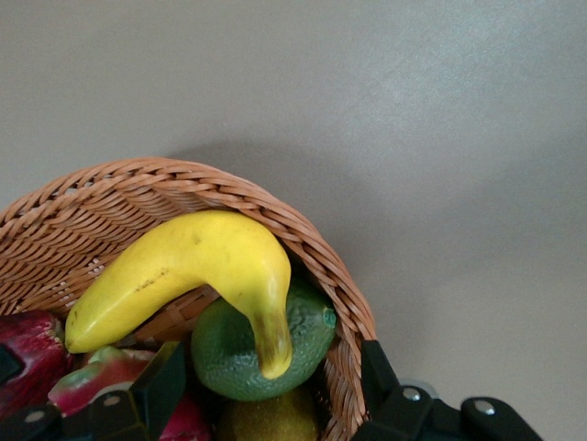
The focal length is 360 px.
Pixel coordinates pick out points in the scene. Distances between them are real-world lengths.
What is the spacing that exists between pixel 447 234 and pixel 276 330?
139 millimetres

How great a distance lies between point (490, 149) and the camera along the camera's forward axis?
220 mm

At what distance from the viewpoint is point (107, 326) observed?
196 millimetres

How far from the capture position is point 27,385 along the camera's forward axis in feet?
0.651

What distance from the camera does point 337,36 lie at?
0.728 ft

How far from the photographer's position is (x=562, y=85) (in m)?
0.211

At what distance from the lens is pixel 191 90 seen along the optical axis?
0.774ft

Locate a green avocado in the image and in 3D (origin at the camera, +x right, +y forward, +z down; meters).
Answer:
(229, 355), at (-0.032, 0.169, 0.064)

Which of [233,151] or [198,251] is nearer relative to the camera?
[198,251]

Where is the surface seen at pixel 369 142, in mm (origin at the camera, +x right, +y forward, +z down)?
(47, 228, -51)

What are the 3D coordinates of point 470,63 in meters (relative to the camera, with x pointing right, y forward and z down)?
(0.107, 0.215, -0.097)

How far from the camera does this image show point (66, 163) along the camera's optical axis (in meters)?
0.250

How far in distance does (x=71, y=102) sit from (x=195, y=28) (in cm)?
10.2

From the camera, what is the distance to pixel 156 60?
0.775 ft

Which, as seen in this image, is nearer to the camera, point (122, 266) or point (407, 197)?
point (122, 266)

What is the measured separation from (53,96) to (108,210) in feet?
0.377

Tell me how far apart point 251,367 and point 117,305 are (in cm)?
8.0

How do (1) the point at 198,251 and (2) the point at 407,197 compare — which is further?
(2) the point at 407,197
